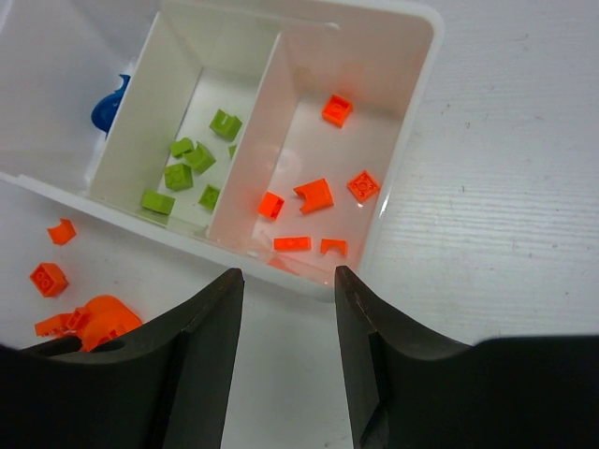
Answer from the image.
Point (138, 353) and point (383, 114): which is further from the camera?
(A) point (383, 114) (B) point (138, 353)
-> A
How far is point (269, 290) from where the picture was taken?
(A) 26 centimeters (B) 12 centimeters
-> A
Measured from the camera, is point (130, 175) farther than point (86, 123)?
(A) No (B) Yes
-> A
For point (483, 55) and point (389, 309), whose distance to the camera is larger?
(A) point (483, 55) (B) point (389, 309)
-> A
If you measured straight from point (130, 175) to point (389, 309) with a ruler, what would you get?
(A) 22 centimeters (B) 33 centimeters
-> A
